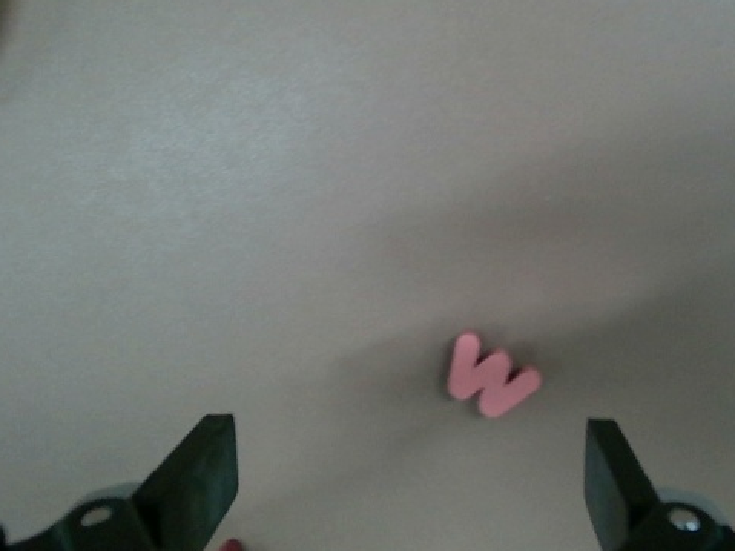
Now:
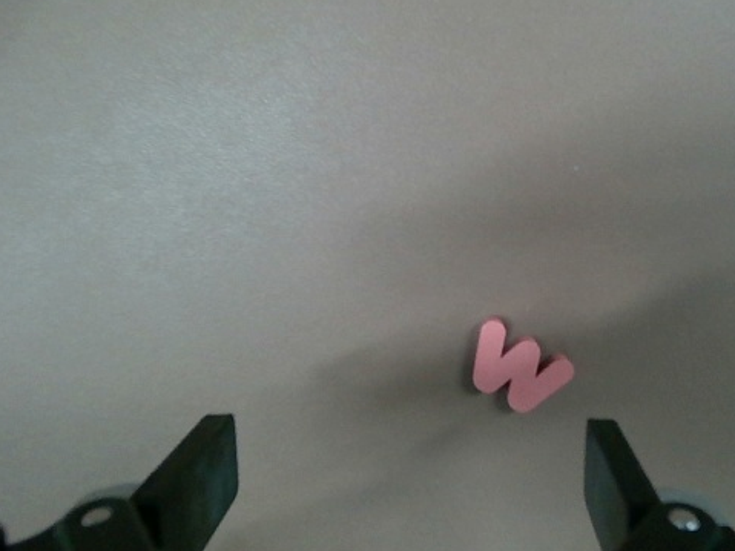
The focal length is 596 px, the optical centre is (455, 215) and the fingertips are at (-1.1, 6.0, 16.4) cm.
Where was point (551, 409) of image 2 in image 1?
[520, 414]
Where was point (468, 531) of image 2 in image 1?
[443, 524]
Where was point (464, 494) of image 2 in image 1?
[439, 490]
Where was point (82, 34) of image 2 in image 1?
[103, 63]
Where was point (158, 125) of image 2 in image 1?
[170, 147]
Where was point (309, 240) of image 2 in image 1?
[306, 255]
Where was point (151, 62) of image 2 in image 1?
[164, 89]
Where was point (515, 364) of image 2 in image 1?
[487, 374]
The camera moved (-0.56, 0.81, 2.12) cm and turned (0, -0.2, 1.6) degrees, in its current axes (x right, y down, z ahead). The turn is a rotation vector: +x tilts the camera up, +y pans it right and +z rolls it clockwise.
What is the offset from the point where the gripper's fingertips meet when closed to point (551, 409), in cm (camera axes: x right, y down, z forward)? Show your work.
Same point in image 1: (520, 414)
Lens distortion: small
Without the rotation = (520, 414) rotated by (0, 0.2, -1.6) degrees = (528, 412)
Parallax in x = 528 − 551 = -23 px
Pixels from centre = 528 − 455 = 73 px
Depth = (focal length × move right − pixels from centre × move ahead) ÷ parallax = (596 × (-0.56) − 73 × 2.12) ÷ (-23) = (-333.76 − 154.76) ÷ (-23) = -488.52 ÷ (-23) = 21.2 cm
Right of the camera = (x − centre x) × depth ÷ focal length = (551 − 455) × 21.2 ÷ 596 = 3.4 cm
Down from the camera = (y − centre y) × depth ÷ focal length = (409 − 215) × 21.2 ÷ 596 = 6.9 cm
Offset = (right, down, depth) − fingertips = (3.4, 6.9, 21.2) − (-1.1, 6.0, 16.4) = (4.5, 0.9, 4.8) cm
Would the fingertips close on that exact spot? no
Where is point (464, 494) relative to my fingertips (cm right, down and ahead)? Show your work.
Same point in image 1: (439, 490)
Lens distortion: small
Without the rotation = (439, 490) rotated by (0, 0.2, -1.6) degrees = (449, 490)
Parallax in x = 449 − 464 = -15 px
Pixels from centre = 449 − 455 = -6 px
Depth = (focal length × move right − pixels from centre × move ahead) ÷ parallax = (596 × (-0.56) − (-6) × 2.12) ÷ (-15) = (-333.76 − (-12.72)) ÷ (-15) = -321.04 ÷ (-15) = 21.4 cm
Right of the camera = (x − centre x) × depth ÷ focal length = (464 − 455) × 21.4 ÷ 596 = 0.3 cm
Down from the camera = (y − centre y) × depth ÷ focal length = (494 − 215) × 21.4 ÷ 596 = 10.0 cm
Offset = (right, down, depth) − fingertips = (0.3, 10.0, 21.4) − (-1.1, 6.0, 16.4) = (1.4, 4.0, 5.0) cm
Would the fingertips close on that exact spot? no
